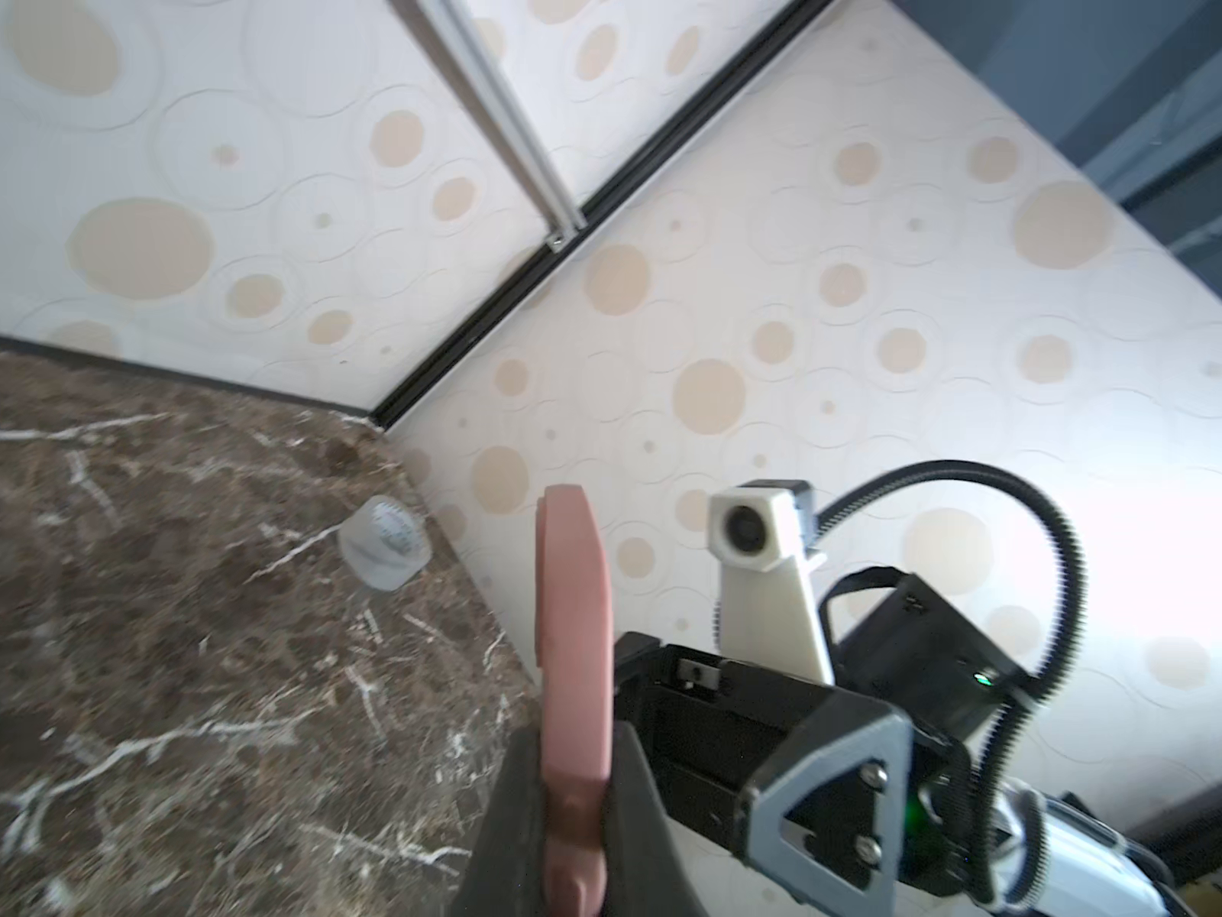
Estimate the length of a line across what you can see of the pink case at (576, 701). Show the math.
True size ~ 1.0 cm
Opposite edges: (543, 701), (612, 701)
Size in pixels = 612 - 543 = 69 px
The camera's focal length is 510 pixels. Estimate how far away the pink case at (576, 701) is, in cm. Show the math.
Distance from the camera = focal length * true size / size in pixels = 510 * 1.0 / 69 = 7.4 cm
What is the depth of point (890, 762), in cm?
17.3
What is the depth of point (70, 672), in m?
0.31
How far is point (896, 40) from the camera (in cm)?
70.4
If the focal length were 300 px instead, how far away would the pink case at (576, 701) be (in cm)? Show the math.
Distance from the camera = focal length * true size / size in pixels = 300 * 1.0 / 69 = 4.3 cm
